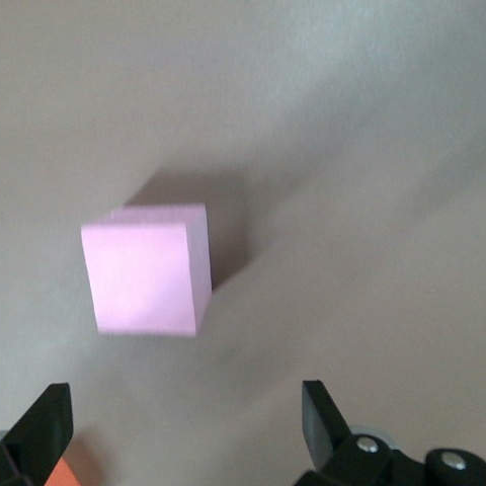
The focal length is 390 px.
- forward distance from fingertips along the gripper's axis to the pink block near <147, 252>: 57 millimetres
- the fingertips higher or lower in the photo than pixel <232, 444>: Higher
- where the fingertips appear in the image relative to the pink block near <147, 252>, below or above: Below
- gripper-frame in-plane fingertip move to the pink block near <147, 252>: Left by 25 millimetres, up by 49 millimetres
